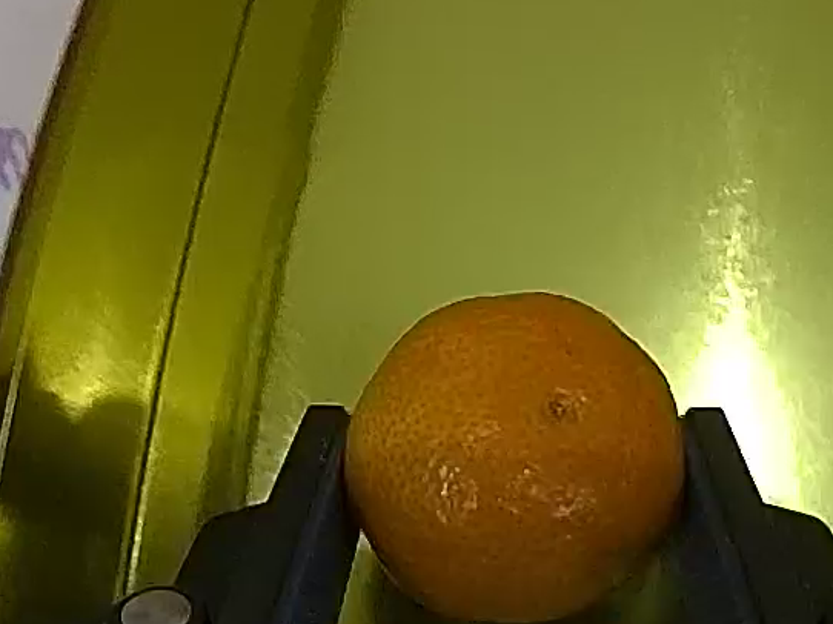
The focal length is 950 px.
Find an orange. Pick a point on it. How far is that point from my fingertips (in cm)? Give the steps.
Where the fingertips would meet: at (516, 437), depth: about 13.1 cm
Orange: at (509, 460), depth: about 9.8 cm
Ahead = object depth - fingertip depth = 9.8 - 13.1 = -3.3 cm
Right of the fingertips: about -0.1 cm
Down from the fingertips: about -0.6 cm
Total distance = sqrt(ahead^2 + right^2 + down^2) = sqrt((-3.3)^2 + (-0.1)^2 + (-0.6)^2) = 3.4 cm
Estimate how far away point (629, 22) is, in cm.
16.6
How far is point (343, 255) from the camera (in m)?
0.153
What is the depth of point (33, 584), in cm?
10.2
